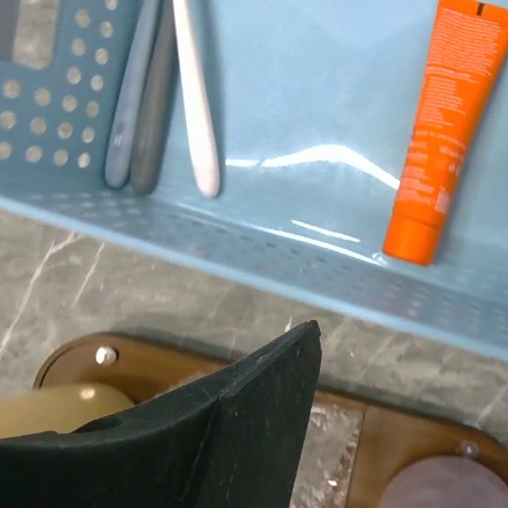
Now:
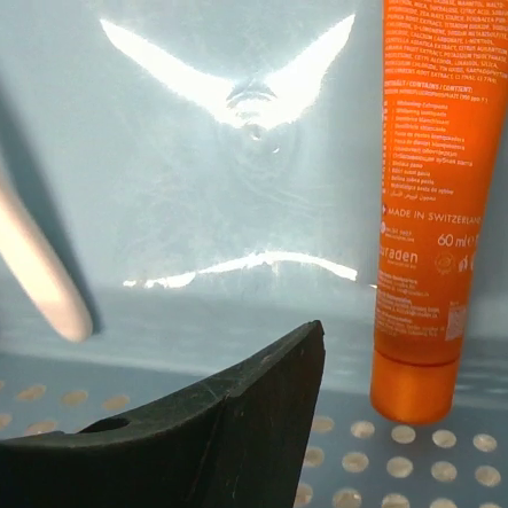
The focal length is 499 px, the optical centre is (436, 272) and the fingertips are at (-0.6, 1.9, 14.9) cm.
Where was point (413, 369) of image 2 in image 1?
[412, 223]
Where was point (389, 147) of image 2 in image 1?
[422, 98]
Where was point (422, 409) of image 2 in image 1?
[414, 252]
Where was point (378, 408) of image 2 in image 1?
[387, 251]
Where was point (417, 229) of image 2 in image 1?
[430, 142]
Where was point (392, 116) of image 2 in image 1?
[427, 83]
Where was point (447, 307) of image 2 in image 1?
[439, 190]
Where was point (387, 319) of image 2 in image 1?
[403, 192]
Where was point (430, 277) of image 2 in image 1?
[432, 168]
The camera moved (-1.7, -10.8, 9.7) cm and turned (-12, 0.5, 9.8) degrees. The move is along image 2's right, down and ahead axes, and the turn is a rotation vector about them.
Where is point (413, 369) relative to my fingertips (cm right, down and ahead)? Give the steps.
Match in image 1: (412, 223)
Lens distortion: small
Without the rotation = (412, 223) rotated by (12, -0.5, -9.8) degrees = (389, 120)
Shift in y = 120 - 369 = -249 px
Pixels from centre = 120 - 272 = -152 px
Depth = (focal length * move down - pixels from centre * move ahead) / shift = (499 * (-10.8) - (-152) * 9.7) / (-249) = (-5389.2 - (-1474.4)) / (-249) = -3914.8 / (-249) = 15.7 cm
Right of the camera = (x - centre x) * depth / focal length = (413 - 436) * 15.7 / 499 = -0.7 cm
Down from the camera = (y - centre y) * depth / focal length = (369 - 272) * 15.7 / 499 = 3.1 cm
From the fingertips = (right, down, depth) - fingertips = (-0.7, 3.1, 15.7) - (-0.6, 1.9, 14.9) = (-0.1, 1.2, 0.8) cm
Is that point where the fingertips would close? maybe
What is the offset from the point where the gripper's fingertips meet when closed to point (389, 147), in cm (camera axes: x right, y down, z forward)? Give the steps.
Match in image 1: (422, 98)
Lens distortion: small
Without the rotation = (422, 98) rotated by (12, -0.5, -9.8) degrees = (374, -24)
Shift in y = -24 - 147 = -171 px
Pixels from centre = -24 - 272 = -296 px
Depth = (focal length * move down - pixels from centre * move ahead) / shift = (499 * (-10.8) - (-296) * 9.7) / (-171) = (-5389.2 - (-2871.2)) / (-171) = -2518 / (-171) = 14.7 cm
Right of the camera = (x - centre x) * depth / focal length = (389 - 436) * 14.7 / 499 = -1.4 cm
Down from the camera = (y - centre y) * depth / focal length = (147 - 272) * 14.7 / 499 = -3.7 cm
From the fingertips = (right, down, depth) - fingertips = (-1.4, -3.7, 14.7) - (-0.6, 1.9, 14.9) = (-0.8, -5.6, -0.2) cm
Is that point where the fingertips would close? no
